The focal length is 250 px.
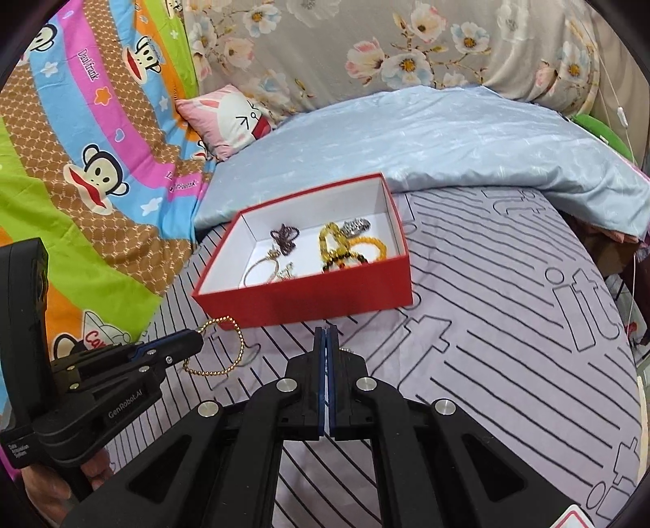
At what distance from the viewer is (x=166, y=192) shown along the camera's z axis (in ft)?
1.781

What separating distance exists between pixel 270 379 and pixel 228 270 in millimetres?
167

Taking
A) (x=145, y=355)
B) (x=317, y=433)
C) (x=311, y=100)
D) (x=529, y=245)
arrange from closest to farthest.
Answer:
(x=317, y=433)
(x=145, y=355)
(x=529, y=245)
(x=311, y=100)

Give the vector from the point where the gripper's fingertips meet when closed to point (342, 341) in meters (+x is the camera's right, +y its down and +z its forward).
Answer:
(0.014, 0.028, 0.104)

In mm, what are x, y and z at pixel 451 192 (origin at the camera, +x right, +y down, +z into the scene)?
(196, -126, 347)

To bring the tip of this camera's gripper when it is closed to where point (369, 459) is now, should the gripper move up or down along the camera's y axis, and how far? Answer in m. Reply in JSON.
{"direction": "down", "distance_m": 0.105}

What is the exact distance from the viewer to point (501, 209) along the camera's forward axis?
0.288 metres

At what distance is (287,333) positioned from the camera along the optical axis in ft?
0.854

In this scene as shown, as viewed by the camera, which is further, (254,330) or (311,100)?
(311,100)

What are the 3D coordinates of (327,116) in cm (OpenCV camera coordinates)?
(0.3, -63.1, 87.7)

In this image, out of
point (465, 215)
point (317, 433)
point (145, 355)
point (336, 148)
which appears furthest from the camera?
point (336, 148)

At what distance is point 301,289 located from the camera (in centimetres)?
22.6

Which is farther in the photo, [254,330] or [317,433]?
[254,330]

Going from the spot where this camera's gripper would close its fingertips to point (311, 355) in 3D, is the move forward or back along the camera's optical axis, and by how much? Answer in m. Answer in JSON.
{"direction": "back", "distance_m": 0.031}

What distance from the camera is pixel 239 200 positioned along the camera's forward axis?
0.484 m

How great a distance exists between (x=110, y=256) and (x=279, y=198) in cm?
37.6

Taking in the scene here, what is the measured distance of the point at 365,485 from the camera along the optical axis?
136 mm

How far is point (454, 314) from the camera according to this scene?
213mm

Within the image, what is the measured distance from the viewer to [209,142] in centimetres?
81.3

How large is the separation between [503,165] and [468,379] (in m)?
0.355

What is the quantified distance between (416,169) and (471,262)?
19.1cm

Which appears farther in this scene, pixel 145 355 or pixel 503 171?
pixel 503 171

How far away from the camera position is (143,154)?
0.534 m

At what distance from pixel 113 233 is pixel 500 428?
0.672 metres

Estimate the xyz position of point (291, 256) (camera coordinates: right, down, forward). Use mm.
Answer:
(-49, -24, 353)

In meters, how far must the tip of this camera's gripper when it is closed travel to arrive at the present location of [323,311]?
0.119
